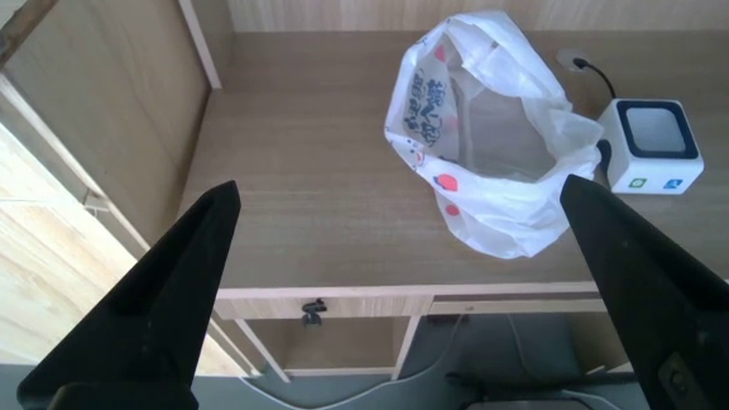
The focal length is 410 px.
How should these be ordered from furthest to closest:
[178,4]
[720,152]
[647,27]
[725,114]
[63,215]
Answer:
[647,27] > [725,114] > [720,152] > [178,4] > [63,215]

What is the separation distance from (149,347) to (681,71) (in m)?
0.884

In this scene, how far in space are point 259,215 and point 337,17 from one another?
0.393 meters

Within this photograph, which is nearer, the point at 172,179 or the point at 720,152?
the point at 172,179

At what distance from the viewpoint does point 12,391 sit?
3.544 ft

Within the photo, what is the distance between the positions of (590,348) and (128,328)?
48.00 inches

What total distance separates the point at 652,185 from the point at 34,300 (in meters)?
0.892

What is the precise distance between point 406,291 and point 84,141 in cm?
35.6

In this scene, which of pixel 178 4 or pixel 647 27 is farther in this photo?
pixel 647 27

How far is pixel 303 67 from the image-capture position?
0.683 meters

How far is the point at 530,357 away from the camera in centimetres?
112.9

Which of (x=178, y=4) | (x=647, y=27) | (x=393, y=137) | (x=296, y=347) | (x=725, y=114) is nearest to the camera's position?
(x=393, y=137)

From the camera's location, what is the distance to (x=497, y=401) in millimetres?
1067

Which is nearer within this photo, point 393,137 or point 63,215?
point 63,215

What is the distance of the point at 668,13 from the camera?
0.734m

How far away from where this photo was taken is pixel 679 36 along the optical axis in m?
0.759

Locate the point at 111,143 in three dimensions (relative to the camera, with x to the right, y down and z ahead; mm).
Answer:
(-255, -62, 418)

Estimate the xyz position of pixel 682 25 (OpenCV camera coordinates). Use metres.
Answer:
(0.569, -0.320, 0.756)

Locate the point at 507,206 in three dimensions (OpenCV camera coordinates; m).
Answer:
(0.156, 0.003, 0.462)

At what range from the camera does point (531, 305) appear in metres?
0.593

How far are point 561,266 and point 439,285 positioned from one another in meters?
0.149

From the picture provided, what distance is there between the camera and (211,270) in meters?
0.108

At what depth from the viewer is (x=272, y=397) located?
3.466 feet
